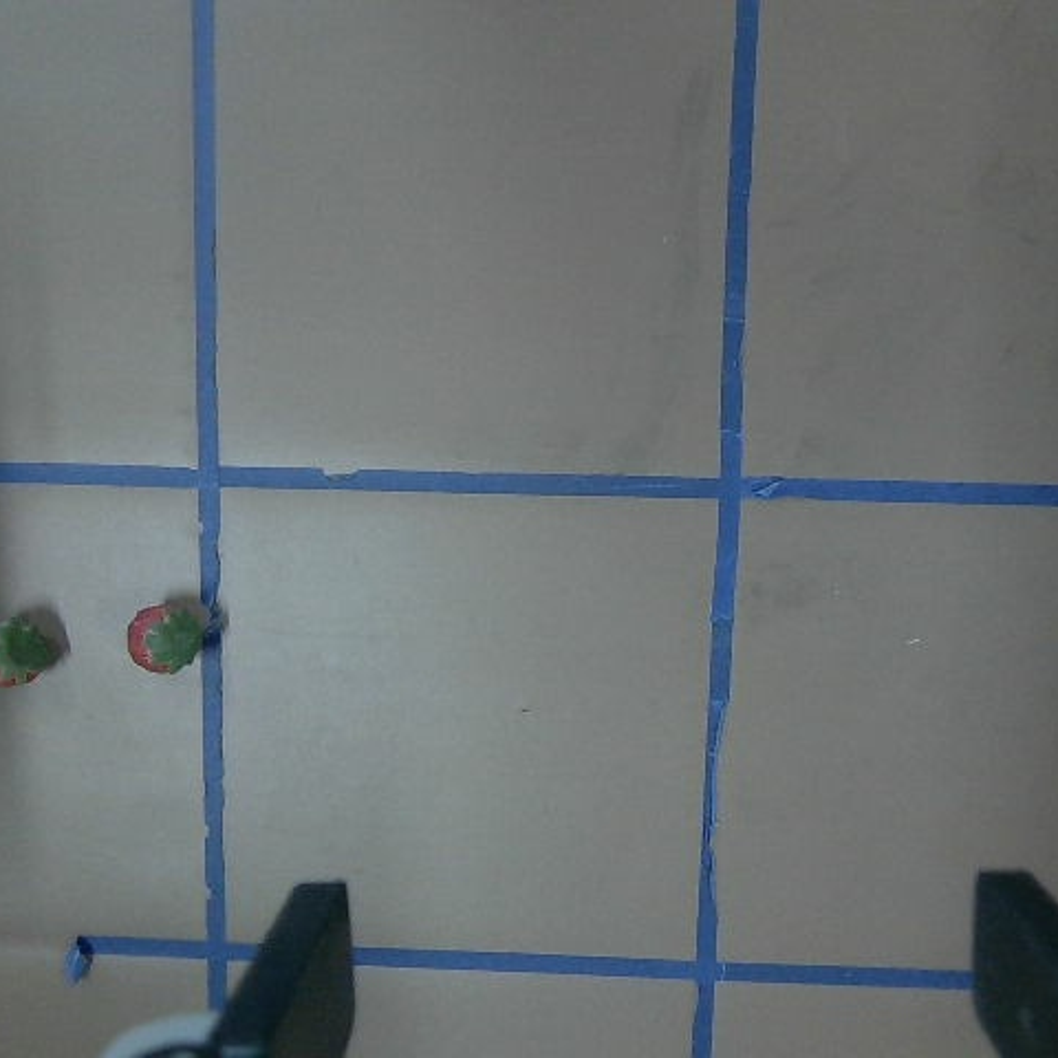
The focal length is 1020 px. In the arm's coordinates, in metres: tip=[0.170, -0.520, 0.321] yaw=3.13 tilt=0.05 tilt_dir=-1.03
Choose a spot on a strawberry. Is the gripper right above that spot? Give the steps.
Strawberry: pixel (14, 651)
Going straight down, the gripper lands at: (631, 616)
Gap right in the image ≈ -0.283 m
Gap up in the image ≈ -0.007 m
Image right, in the arm's axes = (cos(yaw), sin(yaw)) = (cos(3.13), sin(3.13)) = (-1.000, 0.012)
Image up, in the arm's axes = (-sin(yaw), cos(yaw)) = (-0.012, -1.000)
Move = gap right × image right + gap up × image up = -0.283 × (-1.000, 0.012) + (-0.007) × (-0.012, -1.000) = (0.283, 0.004) m
New position = tip + move = (0.170, -0.520) + (0.283, 0.004) = (0.453, -0.516) m
Distance to move = √(0.283² + 0.004²) = 0.283 m
Lined up (within 0.02 m)? 0.283 ≥ 0.02, so no
